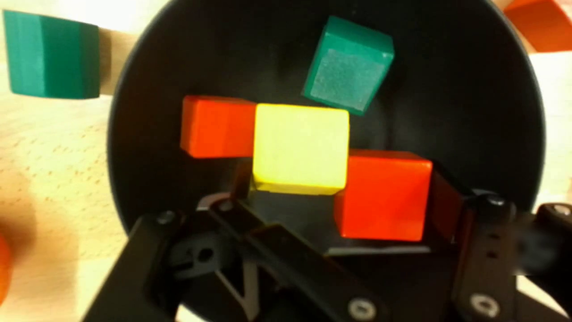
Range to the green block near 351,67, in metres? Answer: The green block near 351,67 sits about 0.15 m away.
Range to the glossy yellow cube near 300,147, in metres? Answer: The glossy yellow cube near 300,147 sits about 0.14 m away.
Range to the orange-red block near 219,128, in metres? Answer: The orange-red block near 219,128 sits about 0.15 m away.
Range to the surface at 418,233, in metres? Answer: The surface at 418,233 sits about 0.15 m away.
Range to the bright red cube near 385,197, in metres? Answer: The bright red cube near 385,197 sits about 0.15 m away.
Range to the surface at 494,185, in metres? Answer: The surface at 494,185 sits about 0.16 m away.
